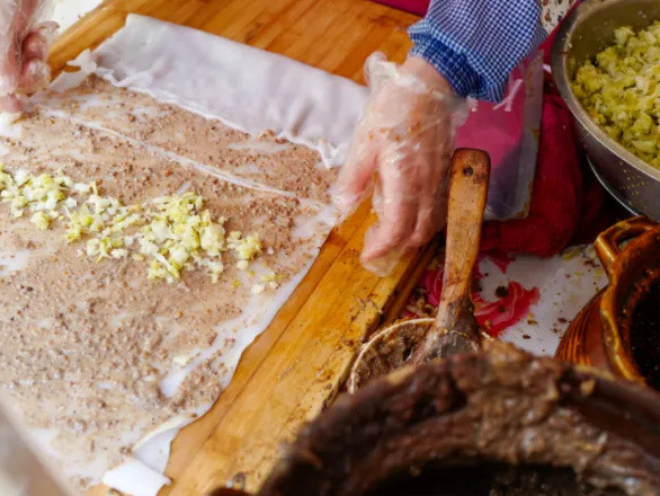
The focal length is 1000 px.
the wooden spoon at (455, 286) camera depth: 75.2 centimeters.
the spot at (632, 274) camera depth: 69.7 centimeters.
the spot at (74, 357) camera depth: 80.4 centimeters.
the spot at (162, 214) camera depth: 91.4 centimeters.
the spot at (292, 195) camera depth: 95.5 centimeters.
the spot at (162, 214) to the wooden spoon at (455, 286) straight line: 30.6 centimeters.
